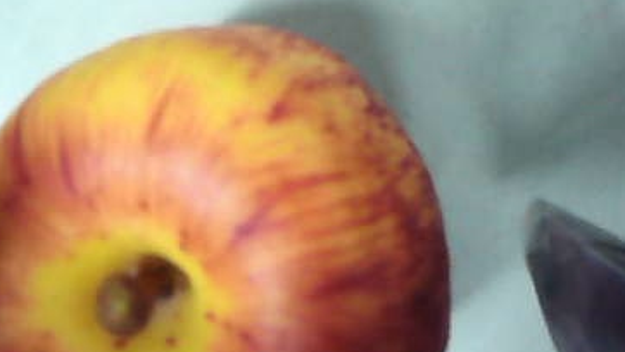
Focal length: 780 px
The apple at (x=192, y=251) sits 4.8 cm from the gripper's fingertips.
